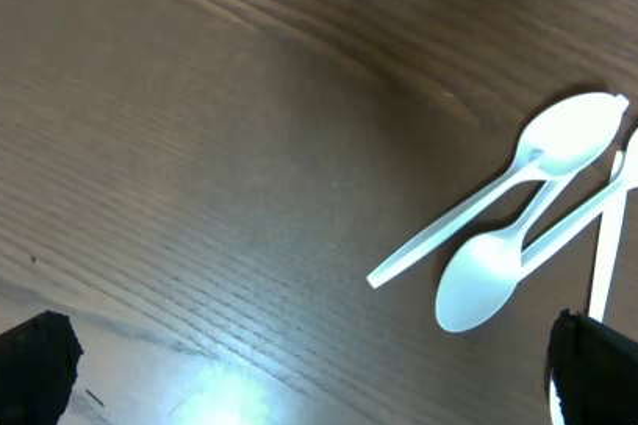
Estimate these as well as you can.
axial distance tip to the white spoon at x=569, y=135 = 19.5 centimetres.
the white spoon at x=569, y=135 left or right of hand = Right.
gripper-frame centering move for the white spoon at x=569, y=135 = Right: 15.0 centimetres, then down: 4.1 centimetres.
